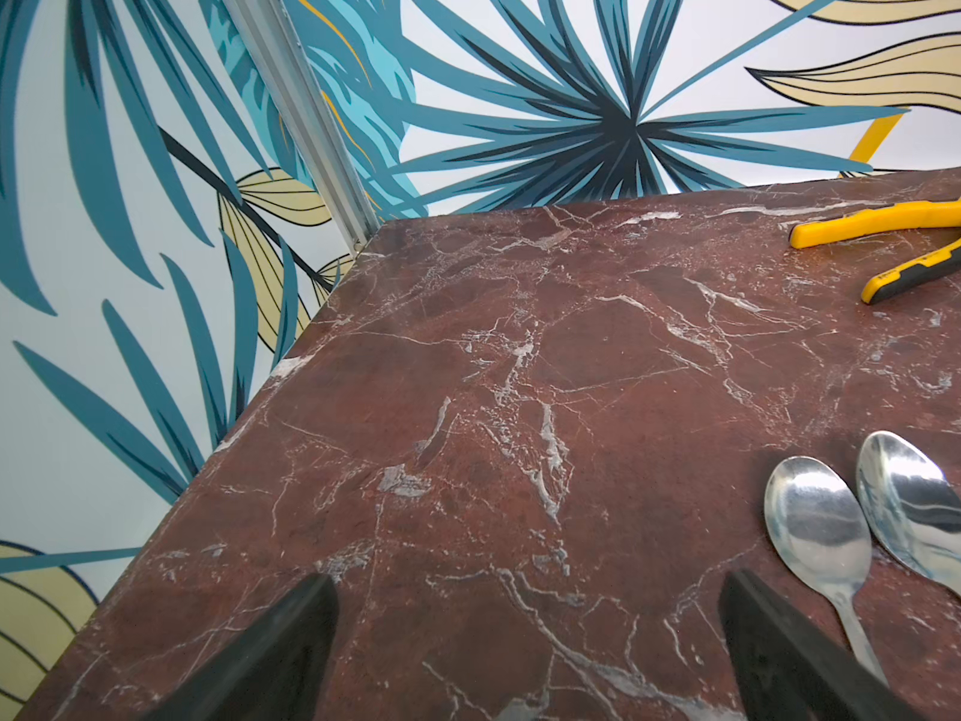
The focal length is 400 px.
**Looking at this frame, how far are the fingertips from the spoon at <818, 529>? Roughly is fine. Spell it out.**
thirteen centimetres

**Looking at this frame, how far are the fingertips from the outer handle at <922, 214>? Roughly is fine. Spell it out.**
thirty-six centimetres

